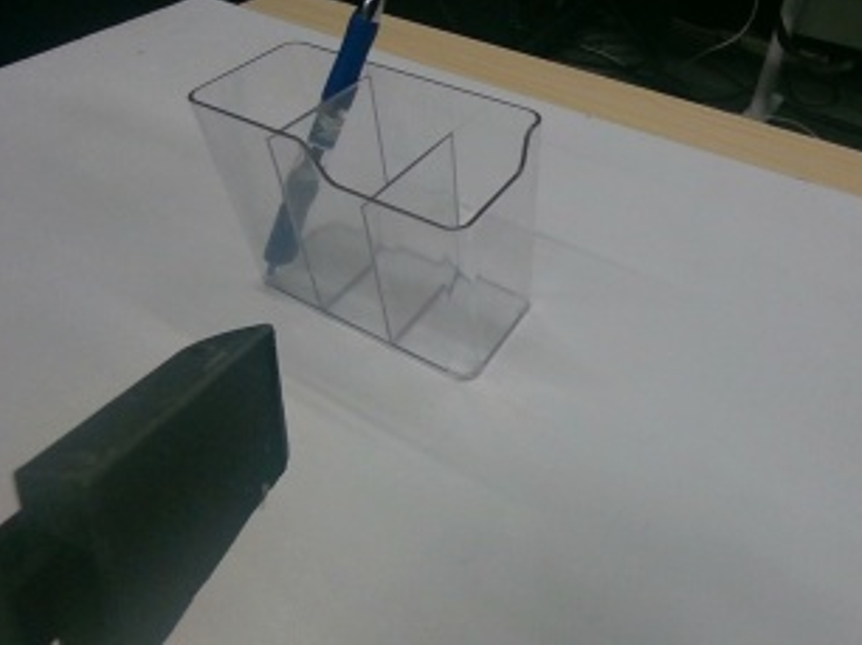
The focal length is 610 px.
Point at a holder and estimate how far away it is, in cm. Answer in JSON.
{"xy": [469, 238], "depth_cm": 21.1}
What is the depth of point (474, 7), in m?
1.610
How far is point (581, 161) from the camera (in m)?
0.387
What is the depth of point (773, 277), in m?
0.318
